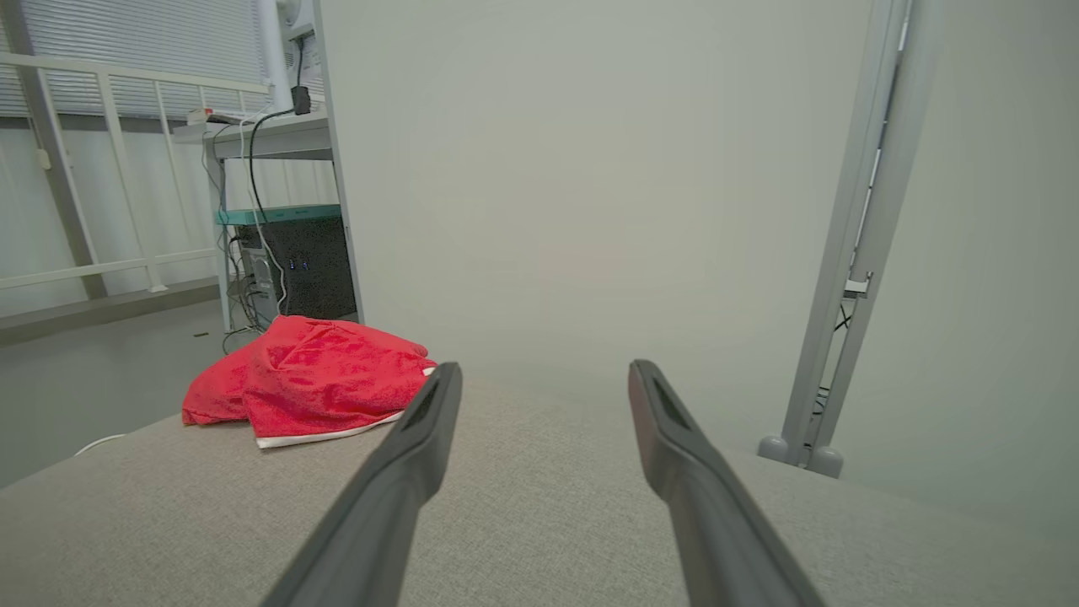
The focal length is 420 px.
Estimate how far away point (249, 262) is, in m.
1.780
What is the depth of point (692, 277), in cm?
63.2
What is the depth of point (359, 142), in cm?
92.7
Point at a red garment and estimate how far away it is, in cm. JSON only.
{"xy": [324, 380], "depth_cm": 40.1}
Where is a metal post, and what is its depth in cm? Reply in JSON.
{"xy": [103, 77], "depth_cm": 187.6}
